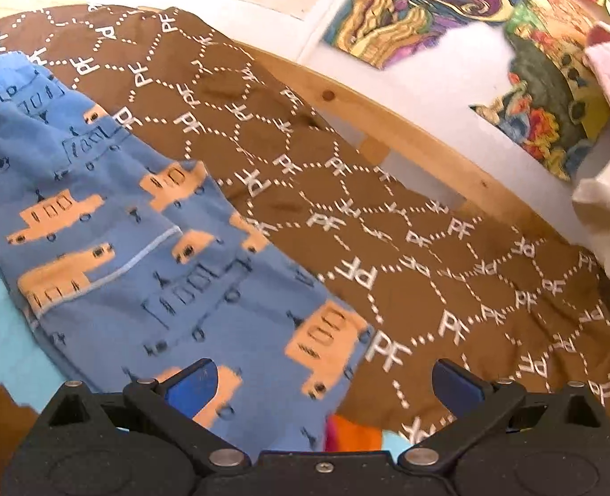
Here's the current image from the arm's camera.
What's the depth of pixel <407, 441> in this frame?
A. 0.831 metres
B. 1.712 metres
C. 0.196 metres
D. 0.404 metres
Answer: C. 0.196 metres
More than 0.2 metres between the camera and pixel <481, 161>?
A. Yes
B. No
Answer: A. Yes
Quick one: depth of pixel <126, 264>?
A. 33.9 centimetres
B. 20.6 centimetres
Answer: B. 20.6 centimetres
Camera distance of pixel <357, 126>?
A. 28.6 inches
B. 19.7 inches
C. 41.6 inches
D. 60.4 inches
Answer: B. 19.7 inches
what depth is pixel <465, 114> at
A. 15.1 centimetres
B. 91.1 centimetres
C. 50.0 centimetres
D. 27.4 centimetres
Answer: C. 50.0 centimetres
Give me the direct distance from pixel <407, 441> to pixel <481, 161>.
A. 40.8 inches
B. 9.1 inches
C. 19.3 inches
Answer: C. 19.3 inches
